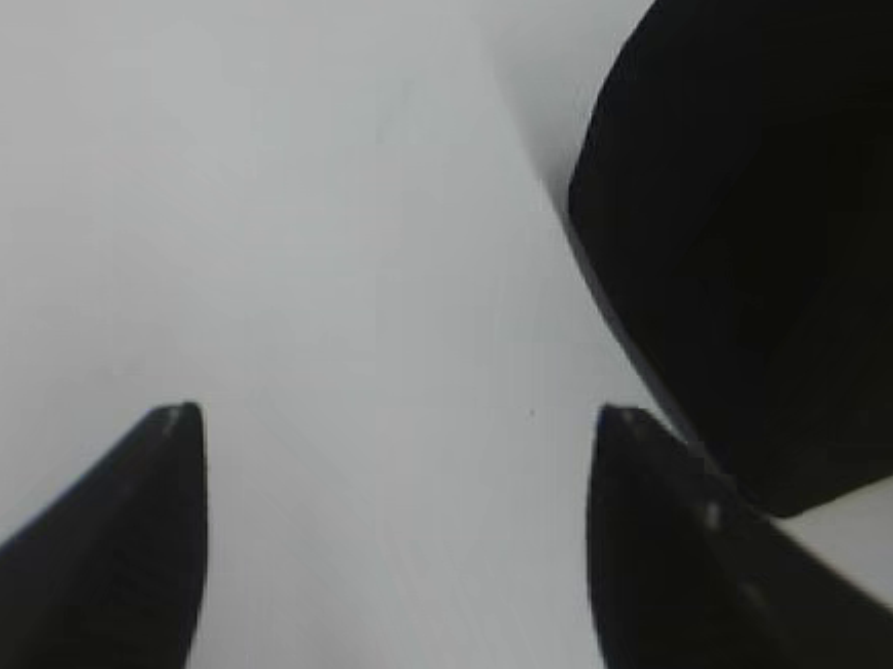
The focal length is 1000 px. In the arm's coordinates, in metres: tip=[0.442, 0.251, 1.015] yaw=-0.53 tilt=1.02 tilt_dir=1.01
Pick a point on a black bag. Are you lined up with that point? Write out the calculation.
Black bag: pixel (828, 163)
Where the gripper would land if lowered straight down: below the image
Error right in the image ≈ 0.112 m
Error up in the image ≈ 0.118 m
Image right, in the arm's axes = (cos(yaw), sin(yaw)) = (cos(-0.53), sin(-0.53)) = (0.863, -0.506)
Image up, in the arm's axes = (-sin(yaw), cos(yaw)) = (0.506, 0.863)
Move = error right × image right + error up × image up = 0.112 × (0.863, -0.506) + 0.118 × (0.506, 0.863) = (0.156, 0.045) m
Goal = tip + move = (0.442, 0.251) + (0.156, 0.045) = (0.598, 0.296) m
Length of the move = √(0.156² + 0.045²) = 0.162 m
Lined up (within 0.02 m)? 0.162 ≥ 0.02, so no
